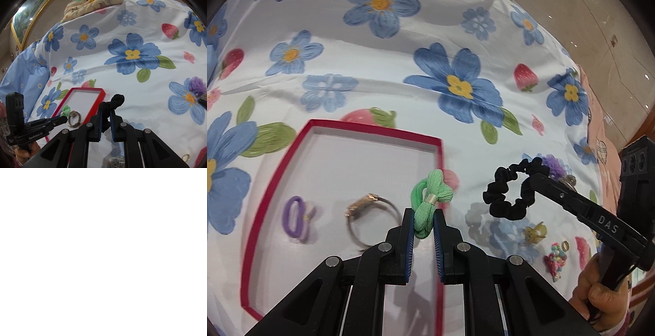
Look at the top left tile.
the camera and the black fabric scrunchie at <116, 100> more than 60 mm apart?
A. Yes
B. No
A
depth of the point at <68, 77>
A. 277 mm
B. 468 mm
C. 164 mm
B
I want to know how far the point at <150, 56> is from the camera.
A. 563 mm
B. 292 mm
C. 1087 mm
B
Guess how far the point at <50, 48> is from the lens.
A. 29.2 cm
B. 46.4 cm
B
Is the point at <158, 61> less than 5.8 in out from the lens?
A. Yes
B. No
B
